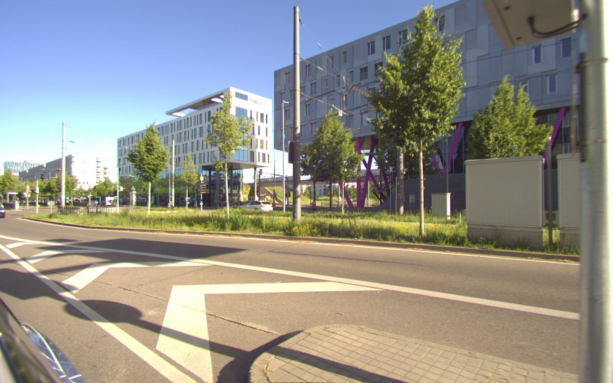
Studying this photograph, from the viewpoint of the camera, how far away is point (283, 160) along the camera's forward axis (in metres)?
29.0

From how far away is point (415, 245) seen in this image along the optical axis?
8.28m

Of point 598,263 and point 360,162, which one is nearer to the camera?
point 598,263

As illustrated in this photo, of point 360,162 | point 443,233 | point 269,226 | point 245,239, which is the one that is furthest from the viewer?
point 360,162

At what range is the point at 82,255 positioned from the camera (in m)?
8.37

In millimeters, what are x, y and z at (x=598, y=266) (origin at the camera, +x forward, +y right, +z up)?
(6034, 5617, -1394)

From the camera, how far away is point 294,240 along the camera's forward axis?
403 inches

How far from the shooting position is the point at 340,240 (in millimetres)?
9454

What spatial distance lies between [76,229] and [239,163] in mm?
62512

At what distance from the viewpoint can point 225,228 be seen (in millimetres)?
13422

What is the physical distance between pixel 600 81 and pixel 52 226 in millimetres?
25217

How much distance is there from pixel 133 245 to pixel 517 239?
11.0 m

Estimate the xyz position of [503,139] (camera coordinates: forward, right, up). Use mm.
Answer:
(17231, 10925, 2694)

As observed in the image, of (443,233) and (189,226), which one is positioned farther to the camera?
(189,226)

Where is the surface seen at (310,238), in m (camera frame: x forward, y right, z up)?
(9.93, 0.28, -1.46)

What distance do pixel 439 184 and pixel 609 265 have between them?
134 ft

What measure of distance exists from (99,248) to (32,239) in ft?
17.9

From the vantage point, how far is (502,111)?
18.1m

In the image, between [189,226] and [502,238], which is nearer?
[502,238]

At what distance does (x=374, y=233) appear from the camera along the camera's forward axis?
981 centimetres

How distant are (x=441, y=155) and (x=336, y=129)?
16590 millimetres

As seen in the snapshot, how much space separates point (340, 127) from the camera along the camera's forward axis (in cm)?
4436

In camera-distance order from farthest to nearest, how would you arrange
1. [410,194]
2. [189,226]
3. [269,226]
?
[410,194], [189,226], [269,226]
